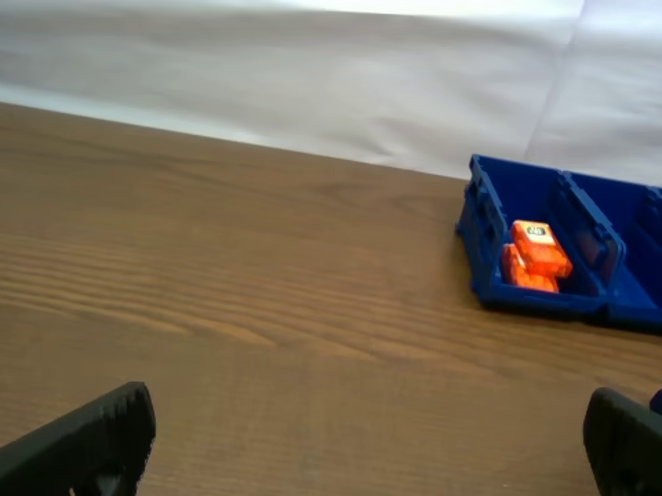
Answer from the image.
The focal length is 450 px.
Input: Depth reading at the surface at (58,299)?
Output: Approx. 0.330 m.
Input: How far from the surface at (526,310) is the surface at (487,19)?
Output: Approx. 0.333 m.
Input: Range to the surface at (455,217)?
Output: Approx. 0.512 m.
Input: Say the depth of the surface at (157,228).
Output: Approx. 0.420 m.
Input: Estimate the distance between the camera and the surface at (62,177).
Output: Approx. 0.472 m.
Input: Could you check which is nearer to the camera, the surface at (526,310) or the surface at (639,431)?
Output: The surface at (639,431).
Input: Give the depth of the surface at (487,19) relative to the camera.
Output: Approx. 0.493 m.
